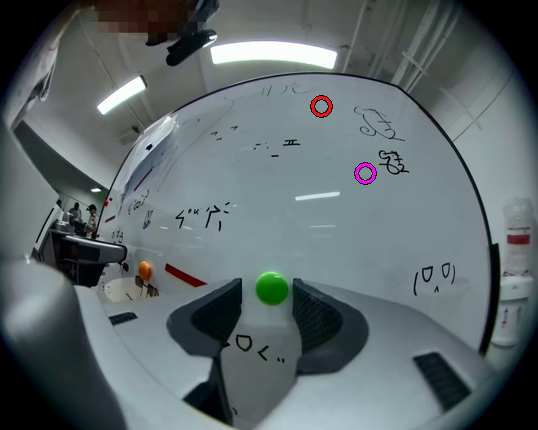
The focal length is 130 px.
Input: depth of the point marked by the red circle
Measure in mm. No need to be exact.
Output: Roughly 191 mm
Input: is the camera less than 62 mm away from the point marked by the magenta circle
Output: No
